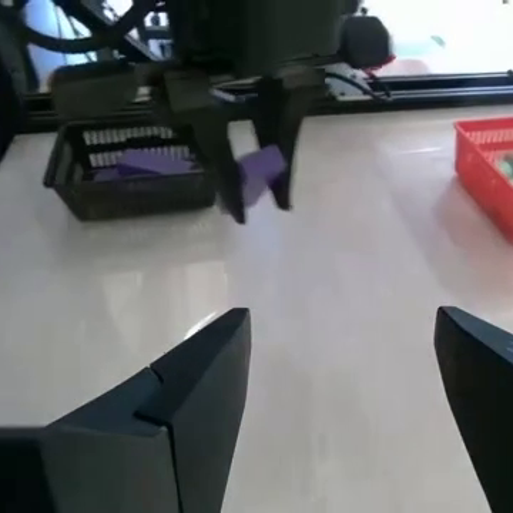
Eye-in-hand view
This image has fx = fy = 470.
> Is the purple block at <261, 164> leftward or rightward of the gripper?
left
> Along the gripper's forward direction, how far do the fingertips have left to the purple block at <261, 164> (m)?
0.159 metres
